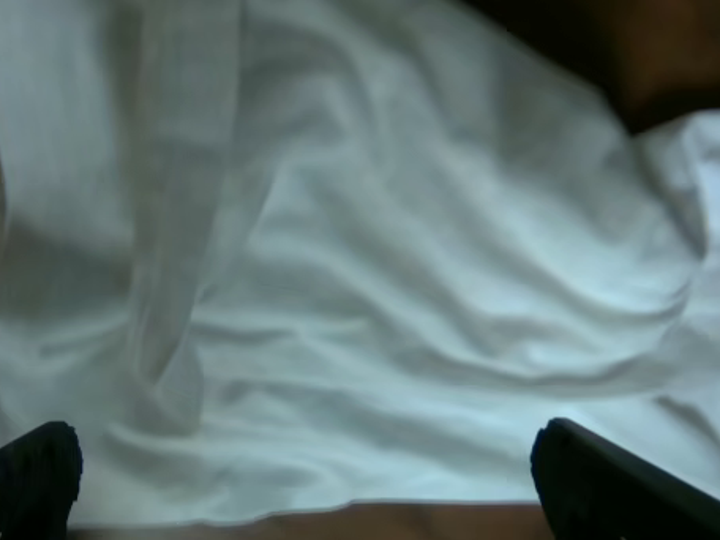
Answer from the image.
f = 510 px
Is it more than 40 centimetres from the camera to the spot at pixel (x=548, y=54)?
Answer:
No
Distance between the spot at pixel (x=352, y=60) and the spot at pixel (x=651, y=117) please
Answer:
Around 11.5 centimetres
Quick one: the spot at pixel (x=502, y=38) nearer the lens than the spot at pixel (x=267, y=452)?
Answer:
Yes
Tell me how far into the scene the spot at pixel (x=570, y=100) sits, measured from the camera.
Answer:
Around 14.1 centimetres
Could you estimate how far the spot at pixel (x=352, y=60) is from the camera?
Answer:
Around 13.7 centimetres
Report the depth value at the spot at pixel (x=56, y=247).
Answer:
Around 14.1 centimetres
